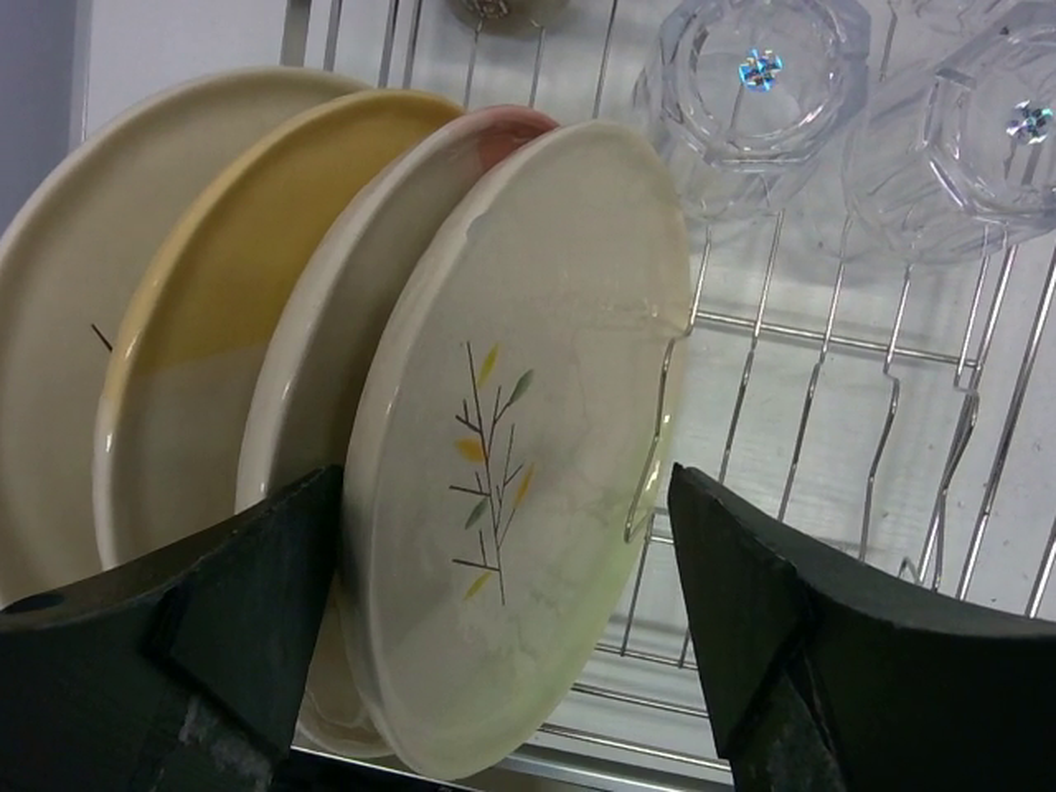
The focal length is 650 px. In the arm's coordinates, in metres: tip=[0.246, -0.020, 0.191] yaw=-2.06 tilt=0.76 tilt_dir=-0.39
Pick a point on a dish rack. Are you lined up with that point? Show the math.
Dish rack: at (860, 400)
Spot straight below the gripper: (520, 474)
Gap right in the picture ≈ 0.154 m
Gap up in the picture ≈ 0.011 m
Picture right, in the arm's axes = (cos(yaw), sin(yaw)) = (cos(-2.06), sin(-2.06)) = (-0.470, -0.883)
Picture up, in the arm's axes = (-sin(yaw), cos(yaw)) = (0.883, -0.470)
Move = gap right × picture right + gap up × picture up = 0.154 × (-0.470, -0.883) + 0.011 × (0.883, -0.470) = (-0.063, -0.141) m
Target = tip + move = (0.246, -0.020) + (-0.063, -0.141) = (0.183, -0.161) m
Distance to move = √((-0.063)² + (-0.141)²) = 0.154 m
Lined up (within 0.02 m)? 0.154 ≥ 0.02, so no
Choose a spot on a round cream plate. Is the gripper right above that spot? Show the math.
Round cream plate: at (207, 304)
Spot straight below the gripper: (520, 474)
Gap right in the picture ≈ -0.067 m
Gap up in the picture ≈ 0.046 m
Picture right, in the arm's axes = (cos(yaw), sin(yaw)) = (cos(-2.06), sin(-2.06)) = (-0.470, -0.883)
Picture up, in the arm's axes = (-sin(yaw), cos(yaw)) = (0.883, -0.470)
Move = gap right × picture right + gap up × picture up = -0.067 × (-0.470, -0.883) + 0.046 × (0.883, -0.470) = (0.072, 0.038) m
Target = tip + move = (0.246, -0.020) + (0.072, 0.038) = (0.318, 0.018) m
Distance to move = √(0.072² + 0.038²) = 0.081 m
Lined up (within 0.02 m)? 0.081 ≥ 0.02, so no
